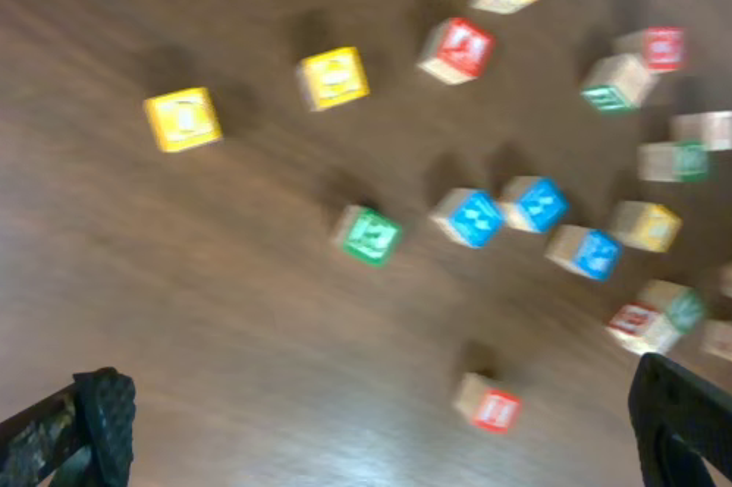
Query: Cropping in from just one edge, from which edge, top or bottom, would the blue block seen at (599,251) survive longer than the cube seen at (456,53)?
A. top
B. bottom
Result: A
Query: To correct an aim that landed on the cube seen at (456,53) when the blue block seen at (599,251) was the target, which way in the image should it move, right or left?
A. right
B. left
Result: A
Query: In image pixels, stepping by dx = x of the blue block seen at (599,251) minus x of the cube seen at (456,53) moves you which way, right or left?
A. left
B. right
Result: B
